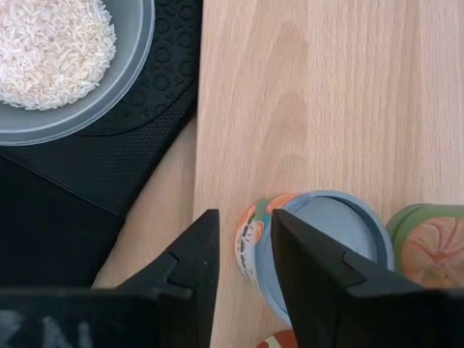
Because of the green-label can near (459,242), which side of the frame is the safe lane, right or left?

Left

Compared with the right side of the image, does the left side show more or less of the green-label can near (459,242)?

Less

